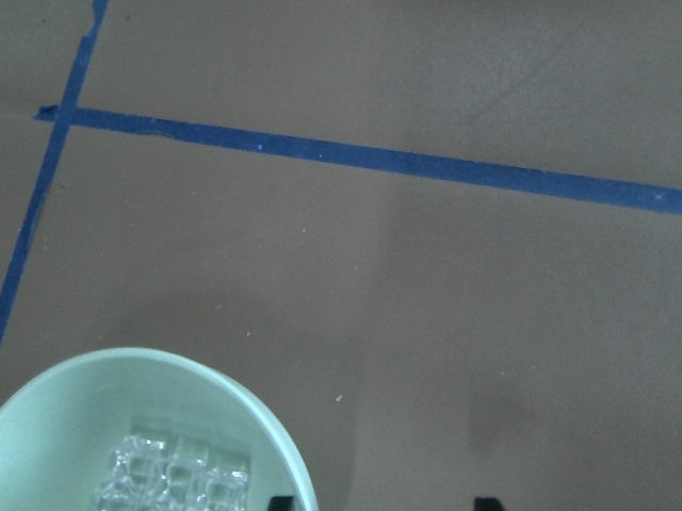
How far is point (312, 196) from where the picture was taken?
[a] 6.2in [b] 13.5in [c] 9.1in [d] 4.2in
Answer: [c] 9.1in
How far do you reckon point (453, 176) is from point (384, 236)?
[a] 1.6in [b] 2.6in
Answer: [a] 1.6in
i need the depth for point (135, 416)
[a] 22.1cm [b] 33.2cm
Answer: [a] 22.1cm
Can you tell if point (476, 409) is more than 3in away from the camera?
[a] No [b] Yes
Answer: [b] Yes
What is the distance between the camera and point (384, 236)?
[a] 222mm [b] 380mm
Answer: [a] 222mm
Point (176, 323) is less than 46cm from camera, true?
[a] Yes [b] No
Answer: [a] Yes
